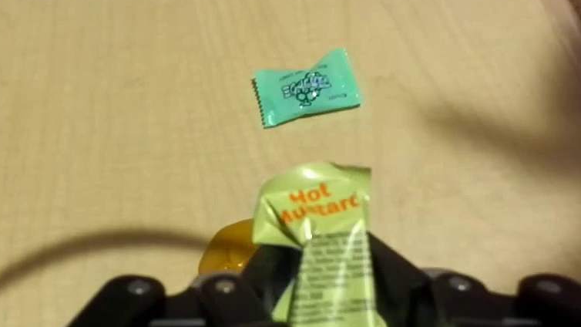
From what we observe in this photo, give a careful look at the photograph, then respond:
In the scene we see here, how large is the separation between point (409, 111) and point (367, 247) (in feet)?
0.645

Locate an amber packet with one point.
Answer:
(227, 247)

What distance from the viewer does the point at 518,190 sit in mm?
312

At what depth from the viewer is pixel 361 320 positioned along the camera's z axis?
14.2 centimetres

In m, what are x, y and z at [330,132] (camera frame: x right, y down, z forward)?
(0.022, -0.017, 0.328)

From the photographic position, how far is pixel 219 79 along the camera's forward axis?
0.346m

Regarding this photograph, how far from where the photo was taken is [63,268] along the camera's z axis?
0.281m

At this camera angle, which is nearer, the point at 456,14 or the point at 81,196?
the point at 81,196

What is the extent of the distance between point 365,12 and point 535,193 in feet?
0.493

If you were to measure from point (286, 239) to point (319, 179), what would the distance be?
19mm

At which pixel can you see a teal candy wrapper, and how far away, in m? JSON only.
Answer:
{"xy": [307, 89], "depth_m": 0.329}

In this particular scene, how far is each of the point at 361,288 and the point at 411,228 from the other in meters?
0.160

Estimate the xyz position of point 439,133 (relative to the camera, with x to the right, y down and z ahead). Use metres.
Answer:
(0.081, -0.016, 0.329)

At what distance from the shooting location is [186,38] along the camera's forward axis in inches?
14.25

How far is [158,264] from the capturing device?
0.934ft

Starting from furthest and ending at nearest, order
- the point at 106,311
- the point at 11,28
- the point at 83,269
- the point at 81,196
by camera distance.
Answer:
the point at 11,28 → the point at 81,196 → the point at 83,269 → the point at 106,311

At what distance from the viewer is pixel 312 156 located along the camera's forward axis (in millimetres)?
320

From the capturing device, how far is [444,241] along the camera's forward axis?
296 millimetres

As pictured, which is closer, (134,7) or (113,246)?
(113,246)
